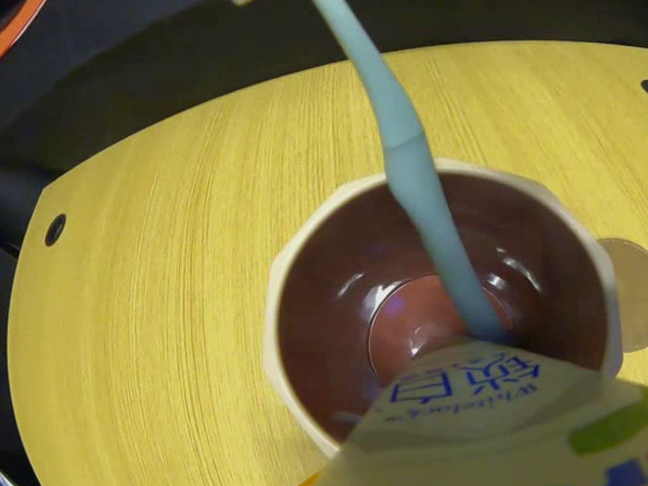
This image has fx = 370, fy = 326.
the spot at pixel (142,322) vs the spot at pixel (217,141) nearer camera:
The spot at pixel (142,322).
sensor-to-spot at pixel (582,208) distance:
28.0 cm.
camera-to-spot at pixel (564,162) distance:
30.3 cm.
the spot at pixel (208,281) depth:
36.8 cm.
the spot at pixel (167,118) or the spot at pixel (237,218) farther away:
The spot at pixel (167,118).
